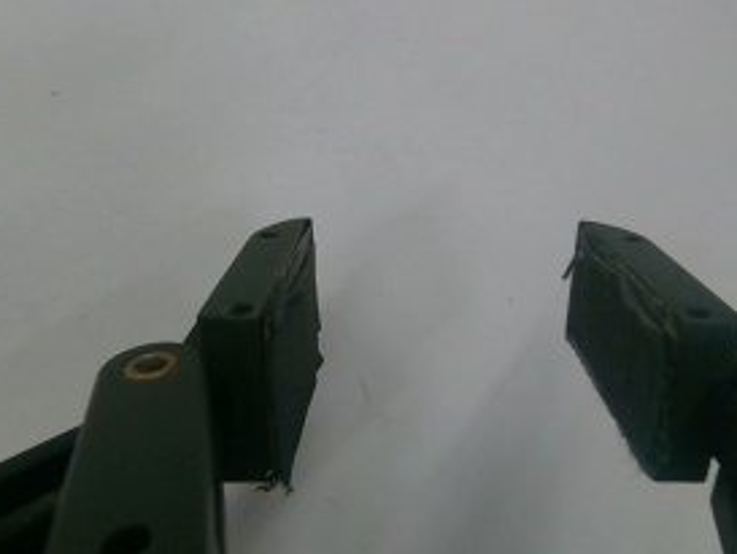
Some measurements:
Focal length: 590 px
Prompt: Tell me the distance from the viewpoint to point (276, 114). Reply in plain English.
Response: The depth is 0.148m.

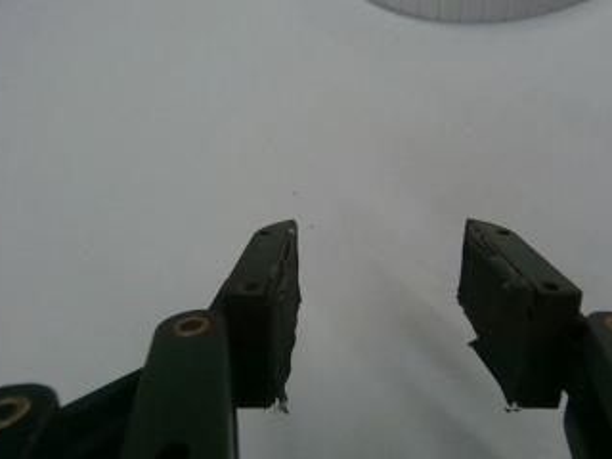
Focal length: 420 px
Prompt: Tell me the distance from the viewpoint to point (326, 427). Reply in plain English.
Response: The depth is 0.131m.

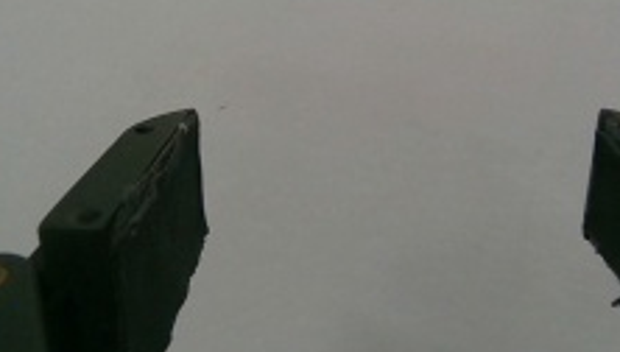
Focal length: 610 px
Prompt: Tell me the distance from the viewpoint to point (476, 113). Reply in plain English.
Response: The depth is 0.187m.

